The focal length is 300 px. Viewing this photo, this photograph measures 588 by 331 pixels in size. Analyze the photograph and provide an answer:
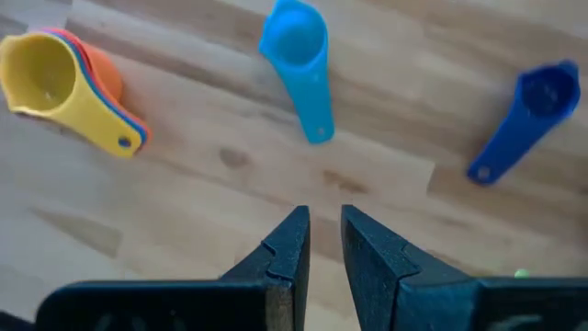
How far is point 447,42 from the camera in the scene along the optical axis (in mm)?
301

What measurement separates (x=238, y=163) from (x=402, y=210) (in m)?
0.179

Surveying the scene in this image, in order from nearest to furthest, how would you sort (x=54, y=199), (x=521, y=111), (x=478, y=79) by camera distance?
(x=521, y=111) < (x=478, y=79) < (x=54, y=199)

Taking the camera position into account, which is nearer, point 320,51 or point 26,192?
point 320,51

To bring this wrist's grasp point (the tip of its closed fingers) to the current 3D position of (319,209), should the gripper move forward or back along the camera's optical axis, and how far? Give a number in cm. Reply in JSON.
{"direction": "forward", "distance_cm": 20.5}

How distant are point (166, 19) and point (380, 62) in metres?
0.231

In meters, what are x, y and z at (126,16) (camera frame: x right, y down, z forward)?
(-0.187, -0.162, 0.318)

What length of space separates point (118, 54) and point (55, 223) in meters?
0.201

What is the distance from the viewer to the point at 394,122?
0.307 metres

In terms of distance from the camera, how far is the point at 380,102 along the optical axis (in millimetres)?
307

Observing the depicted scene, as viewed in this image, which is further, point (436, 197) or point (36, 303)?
point (36, 303)

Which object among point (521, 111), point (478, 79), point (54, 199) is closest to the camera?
point (521, 111)

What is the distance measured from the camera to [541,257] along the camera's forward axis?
0.993ft

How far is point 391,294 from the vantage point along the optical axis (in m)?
0.064

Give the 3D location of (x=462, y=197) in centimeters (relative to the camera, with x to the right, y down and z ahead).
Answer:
(16.8, 3.2, 30.5)

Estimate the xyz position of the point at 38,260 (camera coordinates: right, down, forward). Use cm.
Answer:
(-29.5, 10.6, 33.3)

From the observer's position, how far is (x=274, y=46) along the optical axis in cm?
29.0

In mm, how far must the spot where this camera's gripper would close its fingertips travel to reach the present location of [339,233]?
213

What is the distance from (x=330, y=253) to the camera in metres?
0.315

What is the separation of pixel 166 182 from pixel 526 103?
371 mm

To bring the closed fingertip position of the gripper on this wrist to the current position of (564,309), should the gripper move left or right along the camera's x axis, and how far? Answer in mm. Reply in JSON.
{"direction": "right", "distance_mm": 22}

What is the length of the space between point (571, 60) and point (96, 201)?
20.33 inches

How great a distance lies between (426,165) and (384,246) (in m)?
0.259

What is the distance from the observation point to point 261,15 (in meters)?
0.311

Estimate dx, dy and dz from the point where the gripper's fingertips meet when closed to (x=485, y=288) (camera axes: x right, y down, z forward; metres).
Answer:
(0.013, -0.003, -0.072)

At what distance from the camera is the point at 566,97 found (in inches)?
10.99
